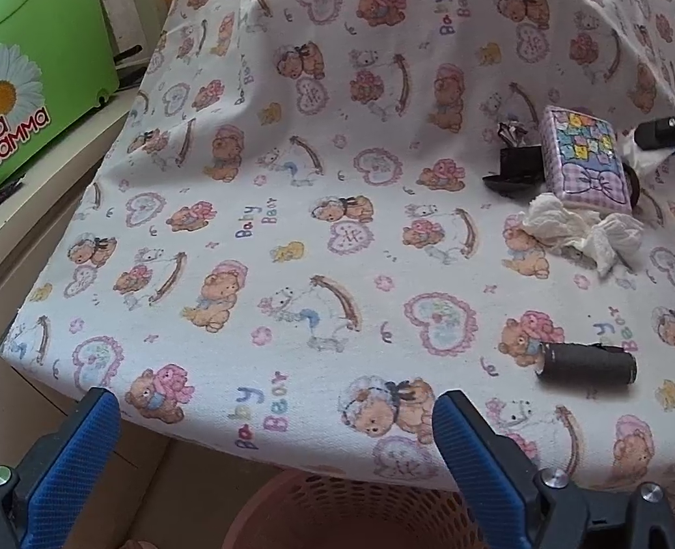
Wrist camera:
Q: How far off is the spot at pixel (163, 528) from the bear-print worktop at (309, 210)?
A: About 51.7 cm.
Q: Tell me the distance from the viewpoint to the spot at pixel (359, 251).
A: About 21.5 cm.
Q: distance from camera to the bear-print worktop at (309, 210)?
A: About 24.4 cm.
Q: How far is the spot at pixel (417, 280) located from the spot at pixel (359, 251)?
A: About 3.7 cm.
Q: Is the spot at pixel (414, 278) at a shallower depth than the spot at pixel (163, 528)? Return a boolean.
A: True
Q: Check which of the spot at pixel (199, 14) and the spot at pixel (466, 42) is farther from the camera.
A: The spot at pixel (199, 14).
